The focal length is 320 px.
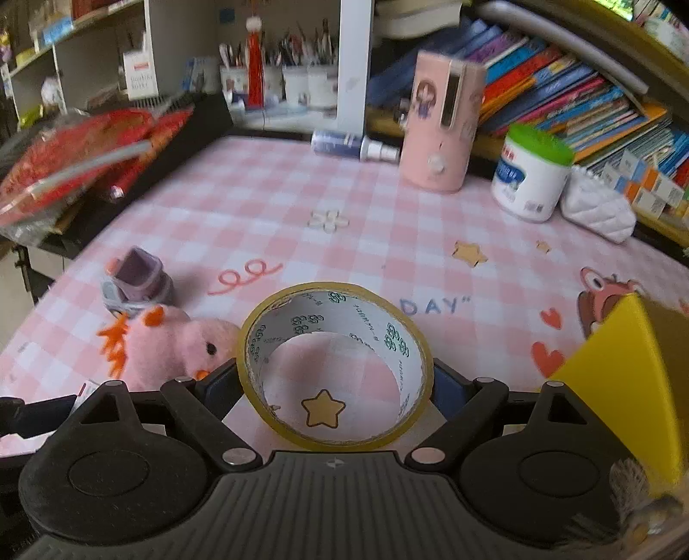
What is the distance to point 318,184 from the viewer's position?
0.361 meters

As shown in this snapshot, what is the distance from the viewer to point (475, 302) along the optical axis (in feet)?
0.811

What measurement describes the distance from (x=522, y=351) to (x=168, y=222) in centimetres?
35.6

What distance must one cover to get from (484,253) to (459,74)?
0.186m

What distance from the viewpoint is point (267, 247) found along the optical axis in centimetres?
28.4

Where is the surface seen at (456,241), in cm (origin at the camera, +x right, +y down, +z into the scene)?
(12.3, -4.5, 30.1)

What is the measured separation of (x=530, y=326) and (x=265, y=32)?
2.508 ft

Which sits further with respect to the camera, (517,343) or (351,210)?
(351,210)

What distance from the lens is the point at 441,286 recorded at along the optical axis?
0.259m

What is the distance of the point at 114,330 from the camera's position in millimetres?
164

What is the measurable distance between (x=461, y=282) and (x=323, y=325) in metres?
0.162

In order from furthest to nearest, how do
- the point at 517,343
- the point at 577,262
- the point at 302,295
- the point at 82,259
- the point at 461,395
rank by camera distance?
the point at 577,262
the point at 82,259
the point at 517,343
the point at 302,295
the point at 461,395

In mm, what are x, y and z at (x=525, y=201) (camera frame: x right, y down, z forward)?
(227, -100, 321)

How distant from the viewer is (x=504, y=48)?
32.8 cm

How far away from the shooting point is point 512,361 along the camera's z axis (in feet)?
0.685

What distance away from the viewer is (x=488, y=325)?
9.10 inches

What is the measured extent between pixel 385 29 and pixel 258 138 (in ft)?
0.863

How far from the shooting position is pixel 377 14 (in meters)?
0.325

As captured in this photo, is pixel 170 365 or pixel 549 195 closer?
pixel 170 365

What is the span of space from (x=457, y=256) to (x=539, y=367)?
0.423 feet

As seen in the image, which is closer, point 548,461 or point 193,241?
point 548,461

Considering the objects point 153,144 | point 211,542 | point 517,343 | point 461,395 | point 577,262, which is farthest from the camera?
point 153,144

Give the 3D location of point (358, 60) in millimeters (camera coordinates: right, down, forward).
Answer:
(34, -293, 342)
